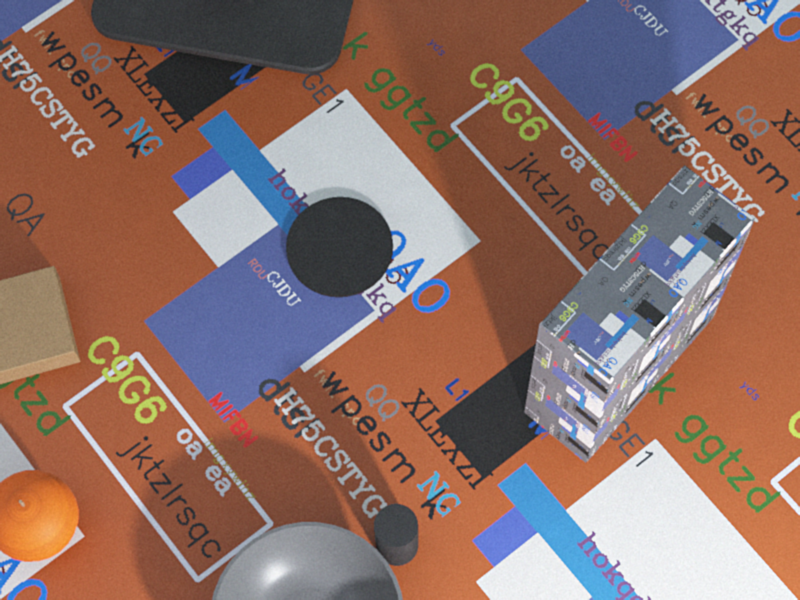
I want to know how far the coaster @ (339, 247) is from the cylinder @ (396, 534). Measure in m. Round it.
0.3 metres
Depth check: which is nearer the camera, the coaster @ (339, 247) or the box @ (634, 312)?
the box
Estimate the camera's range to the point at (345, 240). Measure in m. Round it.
1.5 metres
